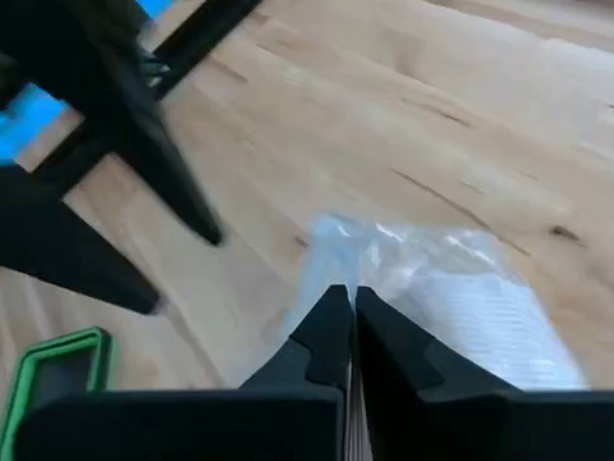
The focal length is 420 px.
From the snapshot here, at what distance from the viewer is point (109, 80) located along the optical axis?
0.320ft

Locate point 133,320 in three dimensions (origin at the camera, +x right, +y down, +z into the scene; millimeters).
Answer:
(-164, 85, 391)

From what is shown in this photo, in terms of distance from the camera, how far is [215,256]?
0.386m

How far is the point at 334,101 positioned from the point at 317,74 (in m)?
0.051

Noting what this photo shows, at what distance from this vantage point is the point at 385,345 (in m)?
0.072

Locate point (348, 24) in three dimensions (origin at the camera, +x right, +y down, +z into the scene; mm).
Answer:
(47, -230, 461)

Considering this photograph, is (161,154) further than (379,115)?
No

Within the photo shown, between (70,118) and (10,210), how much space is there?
58.7cm

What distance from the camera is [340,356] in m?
0.068

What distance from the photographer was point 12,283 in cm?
49.8

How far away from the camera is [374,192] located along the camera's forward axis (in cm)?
34.8

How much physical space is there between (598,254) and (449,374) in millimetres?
257

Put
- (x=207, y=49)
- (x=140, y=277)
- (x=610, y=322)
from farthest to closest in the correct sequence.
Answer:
(x=207, y=49) → (x=610, y=322) → (x=140, y=277)

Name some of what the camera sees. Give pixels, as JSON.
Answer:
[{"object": "bandage", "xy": [496, 333]}, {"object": "plastic bag", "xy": [408, 275]}]

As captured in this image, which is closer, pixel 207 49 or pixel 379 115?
pixel 379 115

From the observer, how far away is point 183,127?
1.637ft

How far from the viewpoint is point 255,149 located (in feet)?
1.413

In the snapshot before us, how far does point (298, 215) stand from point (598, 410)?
338 mm
